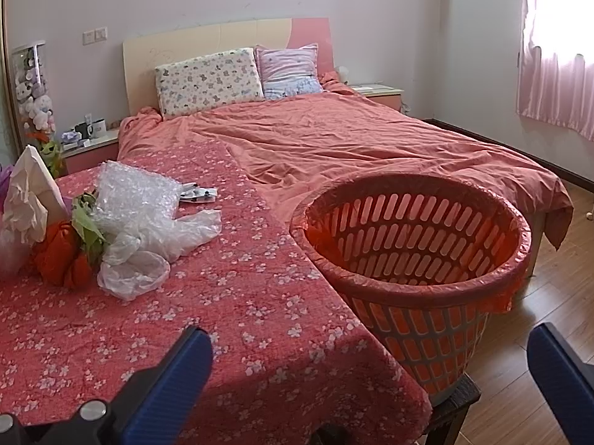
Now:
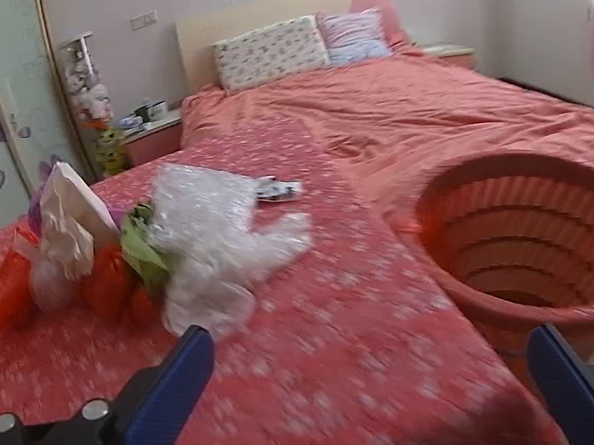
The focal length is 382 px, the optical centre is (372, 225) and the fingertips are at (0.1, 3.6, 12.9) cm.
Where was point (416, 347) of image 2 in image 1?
[290, 303]
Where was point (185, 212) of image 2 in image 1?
[123, 200]
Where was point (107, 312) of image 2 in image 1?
[53, 274]
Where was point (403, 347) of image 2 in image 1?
[280, 303]
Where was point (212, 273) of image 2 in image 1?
[140, 244]
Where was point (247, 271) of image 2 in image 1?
[167, 246]
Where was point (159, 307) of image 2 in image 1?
[95, 270]
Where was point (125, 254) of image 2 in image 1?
[74, 224]
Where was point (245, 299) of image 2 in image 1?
[163, 267]
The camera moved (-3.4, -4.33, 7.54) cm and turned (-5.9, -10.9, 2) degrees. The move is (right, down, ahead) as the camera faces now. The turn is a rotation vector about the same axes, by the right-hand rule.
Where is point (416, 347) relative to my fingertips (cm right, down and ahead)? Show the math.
Match in image 1: (290, 303)
Lens distortion: small
With the camera's turn undone = (290, 303) rotated by (5.9, 10.9, -2) degrees = (367, 263)
Shift in y = 263 − 347 = -84 px
Pixels from centre = 263 − 225 = 38 px
Depth = (focal length × move down − pixels from centre × move ahead) ÷ shift = (382 × (-4.33) − 38 × 7.54) ÷ (-84) = (-1654.06 − 286.52) ÷ (-84) = -1940.58 ÷ (-84) = 23.1 cm
Right of the camera ≈ 2.7 cm
Down from the camera ≈ 7.7 cm
From the fingertips = (right, down, depth) − fingertips = (2.7, 7.7, 23.1) − (0.1, 3.6, 12.9) = (2.6, 4.1, 10.2) cm
If I closed now, would that point be between the fingertips? no
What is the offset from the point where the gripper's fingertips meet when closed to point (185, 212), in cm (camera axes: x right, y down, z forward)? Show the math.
Match in image 1: (123, 200)
Lens distortion: significant, but it mostly cancels in the depth
With the camera's turn undone = (123, 200) rotated by (5.9, 10.9, -2) degrees = (213, 171)
Shift in y = 171 − 212 = -41 px
Pixels from centre = 171 − 225 = -54 px
Depth = (focal length × move down − pixels from centre × move ahead) ÷ shift = (382 × (-4.33) − (-54) × 7.54) ÷ (-41) = (-1654.06 − (-407.16)) ÷ (-41) = -1246.9 ÷ (-41) = 30.4 cm
Right of the camera ≈ -16.3 cm
Down from the camera ≈ -1.1 cm
From the fingertips = (right, down, depth) − fingertips = (-16.3, -1.1, 30.4) − (0.1, 3.6, 12.9) = (-16.4, -4.7, 17.5) cm
If I closed now, would that point be between the fingertips? no
